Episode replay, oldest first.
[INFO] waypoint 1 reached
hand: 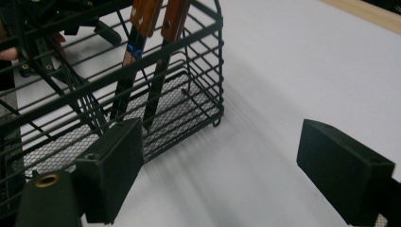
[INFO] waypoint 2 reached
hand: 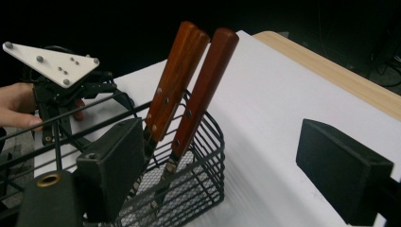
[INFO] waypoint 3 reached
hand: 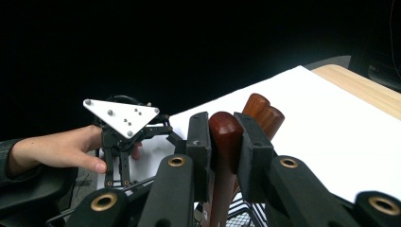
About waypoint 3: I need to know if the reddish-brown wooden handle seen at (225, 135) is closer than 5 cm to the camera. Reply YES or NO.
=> NO.
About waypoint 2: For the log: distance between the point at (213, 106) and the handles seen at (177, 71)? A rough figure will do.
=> My estimate is 21 cm.
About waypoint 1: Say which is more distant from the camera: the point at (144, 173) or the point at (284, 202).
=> The point at (144, 173) sits farther back.
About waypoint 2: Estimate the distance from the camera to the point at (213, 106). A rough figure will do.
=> About 36 cm.
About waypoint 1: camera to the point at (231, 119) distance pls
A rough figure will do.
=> 24 cm or so.
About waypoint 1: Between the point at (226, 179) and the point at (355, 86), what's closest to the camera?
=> The point at (226, 179) is closer to the camera.
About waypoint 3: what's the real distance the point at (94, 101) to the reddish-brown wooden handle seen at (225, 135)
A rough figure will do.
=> Looks like 22 cm.
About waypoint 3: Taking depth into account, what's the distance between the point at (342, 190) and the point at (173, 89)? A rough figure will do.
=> That's roughly 90 cm.
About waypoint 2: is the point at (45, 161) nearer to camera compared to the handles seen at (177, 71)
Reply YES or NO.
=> NO.
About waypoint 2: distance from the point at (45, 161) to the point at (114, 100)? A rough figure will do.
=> 14 cm
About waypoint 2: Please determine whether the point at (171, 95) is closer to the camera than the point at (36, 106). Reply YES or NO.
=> YES.
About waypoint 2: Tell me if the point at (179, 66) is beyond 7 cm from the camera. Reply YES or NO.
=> YES.
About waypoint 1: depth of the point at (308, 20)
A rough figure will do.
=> It's about 33 cm away.
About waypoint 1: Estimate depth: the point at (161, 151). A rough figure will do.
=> Roughly 19 cm.
